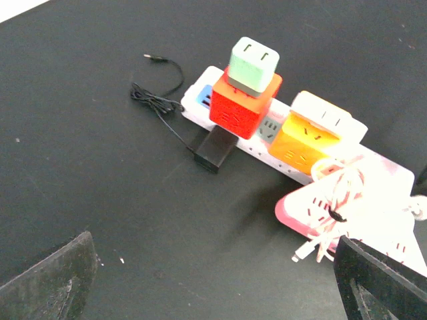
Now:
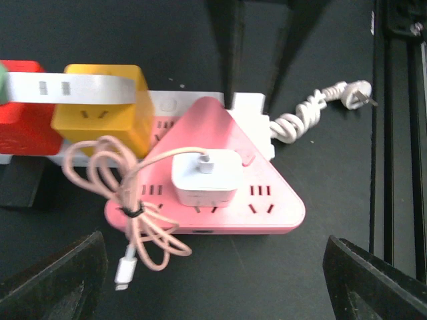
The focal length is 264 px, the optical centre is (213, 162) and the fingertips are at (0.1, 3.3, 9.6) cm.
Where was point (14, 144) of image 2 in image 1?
[233, 121]
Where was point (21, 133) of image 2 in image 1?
[247, 118]
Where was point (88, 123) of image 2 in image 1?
[306, 139]
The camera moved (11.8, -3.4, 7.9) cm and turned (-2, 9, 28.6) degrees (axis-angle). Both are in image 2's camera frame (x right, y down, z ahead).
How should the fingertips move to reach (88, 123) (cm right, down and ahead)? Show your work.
Same point in image 1: (306, 139)
Lens distortion: small
With the camera's turn undone = (306, 139) rotated by (2, -9, -28.6) degrees = (240, 100)
Shift in x = 240 - 88 = 152 px
Pixels from centre = 240 - 213 = 27 px
Depth = (focal length * move right - pixels from centre * move ahead) / shift = (264 * 11.8 - 27 * 7.9) / 152 = (3115.2 - 213.3) / 152 = 2901.9 / 152 = 19.1 cm
Right of the camera ≈ -9.2 cm
Down from the camera ≈ -2.8 cm
From the fingertips = (right, down, depth) - fingertips = (-9.2, -2.8, 19.1) - (0.1, 3.3, 9.6) = (-9.3, -6.1, 9.5) cm
Between the fingers? no
